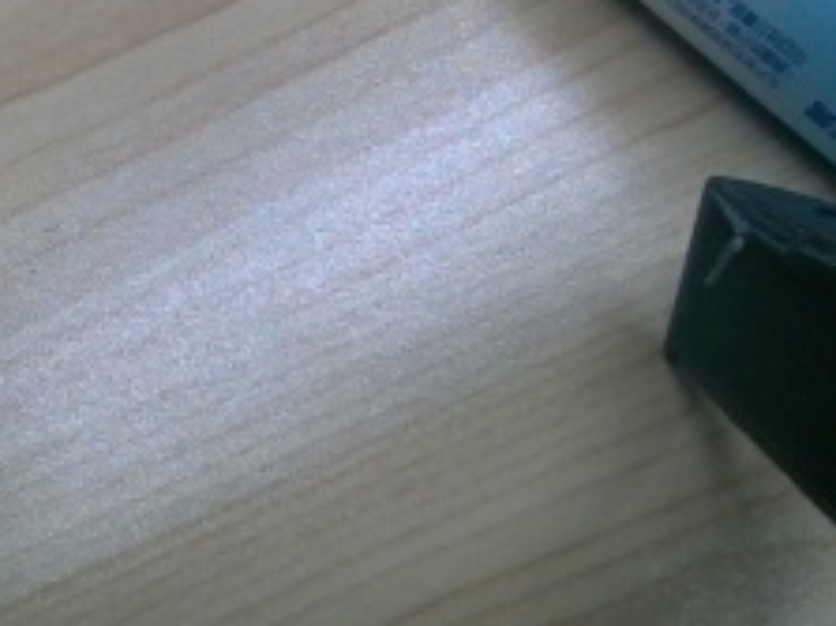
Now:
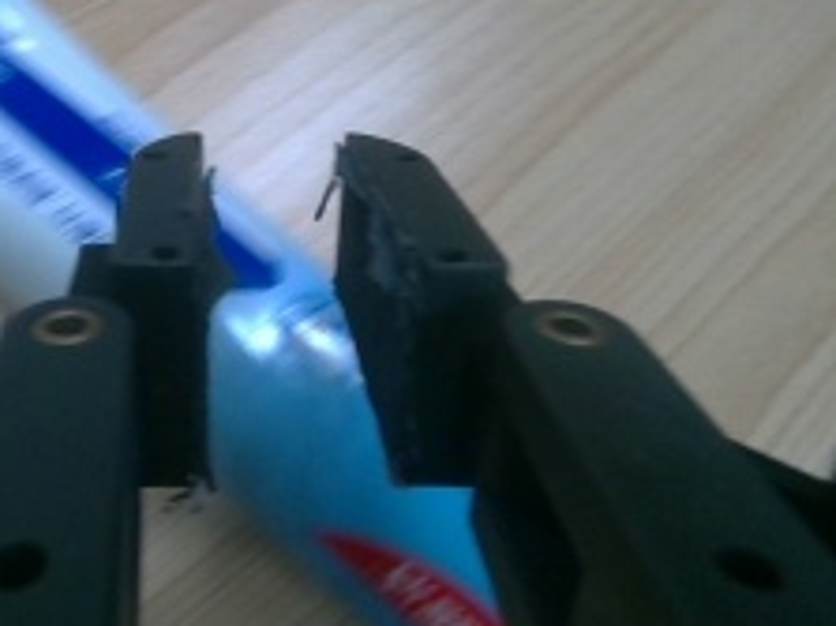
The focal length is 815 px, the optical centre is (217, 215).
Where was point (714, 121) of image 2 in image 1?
out of view
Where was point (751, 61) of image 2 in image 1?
out of view
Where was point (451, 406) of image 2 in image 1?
on the gripper
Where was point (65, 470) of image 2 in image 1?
on the gripper
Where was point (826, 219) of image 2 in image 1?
out of view
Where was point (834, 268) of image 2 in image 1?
out of view
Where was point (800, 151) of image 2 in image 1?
out of view
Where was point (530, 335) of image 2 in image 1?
on the gripper
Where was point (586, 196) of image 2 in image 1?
out of view
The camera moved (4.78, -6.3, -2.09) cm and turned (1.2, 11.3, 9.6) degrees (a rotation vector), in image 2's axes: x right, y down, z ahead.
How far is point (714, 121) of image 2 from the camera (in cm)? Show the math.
In image 1: out of view, so can't triangulate
Depth by eye ≈ 19.0 cm
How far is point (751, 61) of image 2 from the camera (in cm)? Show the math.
In image 1: out of view, so can't triangulate
Depth by eye ≈ 20.0 cm
